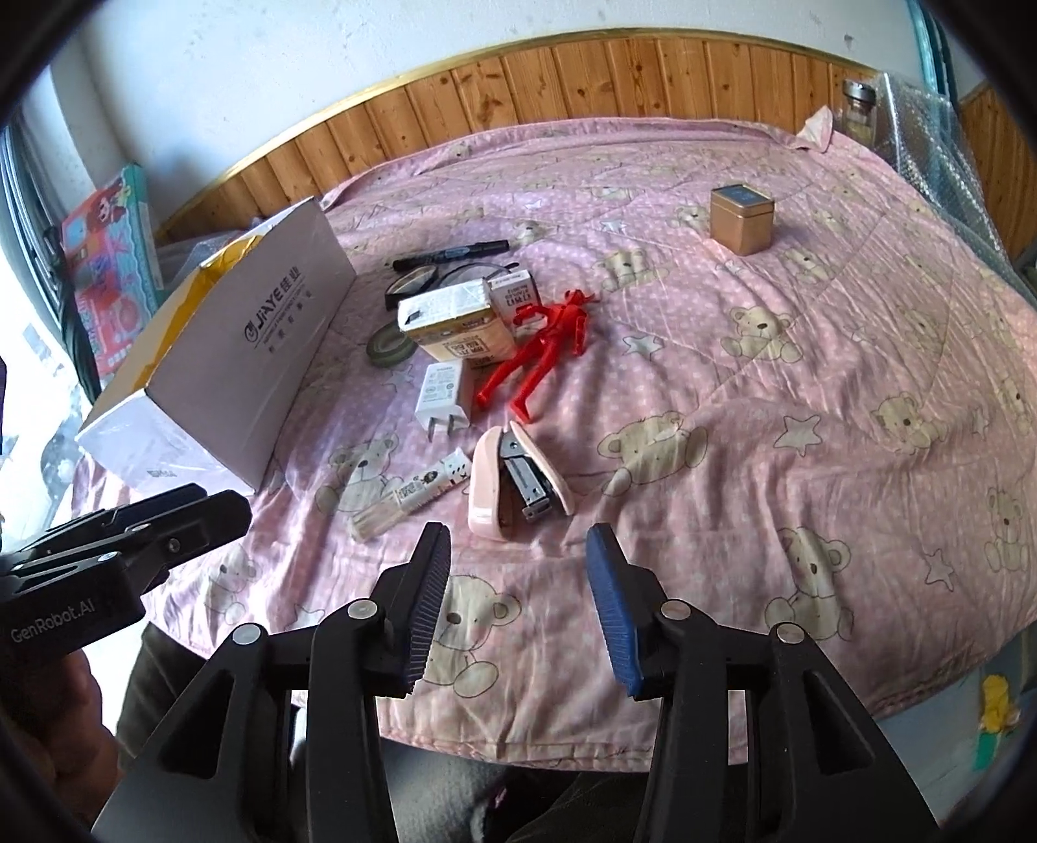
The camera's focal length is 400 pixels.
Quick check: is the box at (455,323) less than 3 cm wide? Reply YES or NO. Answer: NO
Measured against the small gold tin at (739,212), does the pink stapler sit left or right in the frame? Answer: left
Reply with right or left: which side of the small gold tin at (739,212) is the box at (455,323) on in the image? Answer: left
